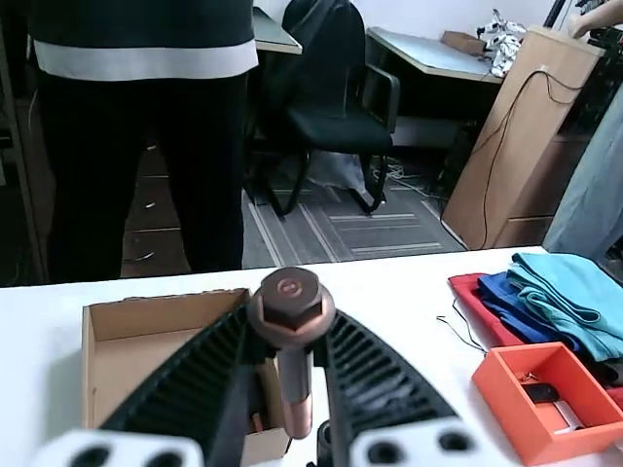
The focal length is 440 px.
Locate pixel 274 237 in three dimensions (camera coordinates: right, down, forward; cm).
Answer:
(-14.0, 2.0, 162.5)

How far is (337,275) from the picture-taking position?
22.17 inches

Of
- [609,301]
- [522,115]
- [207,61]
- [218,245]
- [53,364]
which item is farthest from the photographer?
[522,115]

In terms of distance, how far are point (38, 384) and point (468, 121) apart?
249.0 centimetres

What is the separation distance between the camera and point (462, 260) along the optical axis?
65.3cm

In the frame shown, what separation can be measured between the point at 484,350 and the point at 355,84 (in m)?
1.599

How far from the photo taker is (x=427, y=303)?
0.560 meters

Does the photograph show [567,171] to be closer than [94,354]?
No

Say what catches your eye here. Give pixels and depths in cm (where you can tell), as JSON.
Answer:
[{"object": "copper bolt", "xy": [290, 299]}, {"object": "cardboard box", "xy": [137, 344], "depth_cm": 42.0}]

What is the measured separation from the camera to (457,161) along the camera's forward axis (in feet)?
6.961

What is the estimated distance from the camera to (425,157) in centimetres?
250.6

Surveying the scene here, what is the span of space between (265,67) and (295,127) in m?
0.249

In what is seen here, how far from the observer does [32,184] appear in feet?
3.368

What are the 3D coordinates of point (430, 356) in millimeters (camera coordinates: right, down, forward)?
(132, 138, 490)

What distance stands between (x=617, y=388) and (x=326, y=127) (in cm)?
134.8

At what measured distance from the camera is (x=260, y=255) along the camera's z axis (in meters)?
1.541

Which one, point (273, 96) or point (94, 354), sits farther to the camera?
point (273, 96)

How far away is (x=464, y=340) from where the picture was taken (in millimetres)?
522
